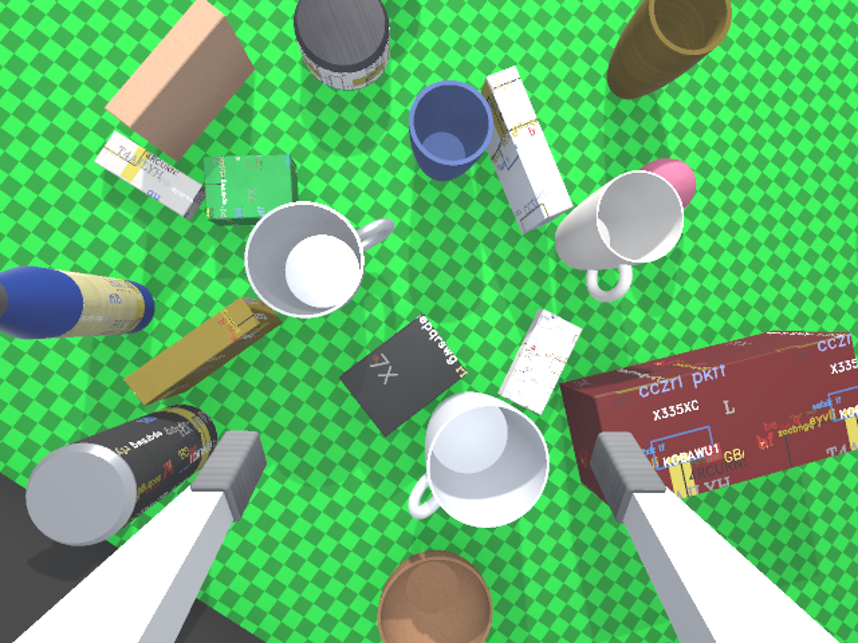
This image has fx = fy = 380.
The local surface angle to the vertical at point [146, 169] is 90 deg.
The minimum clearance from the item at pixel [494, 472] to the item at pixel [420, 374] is 1.0cm.
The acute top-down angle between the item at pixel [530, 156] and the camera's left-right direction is 67 deg.
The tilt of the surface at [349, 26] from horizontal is 0 deg.
